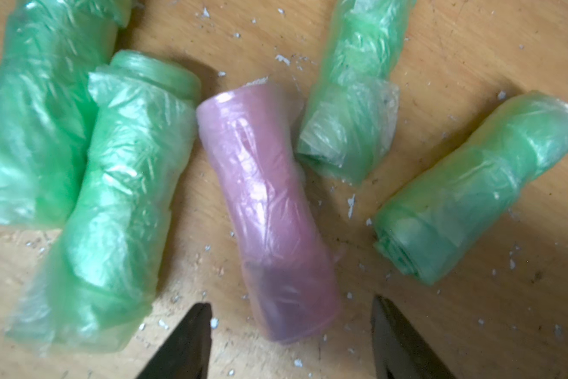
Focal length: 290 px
Measured from the fingertips, the pink roll at (289, 277) is 2.2 centimetres away.
In the gripper frame, the vertical correction needed to align with the green plastic roll at (432, 220) is 0.3 centimetres up.
The green plastic roll at (432, 220) has a depth from the camera of 13.2 centimetres.
Compared with the jaws, the green plastic roll at (432, 220) is off to the right.
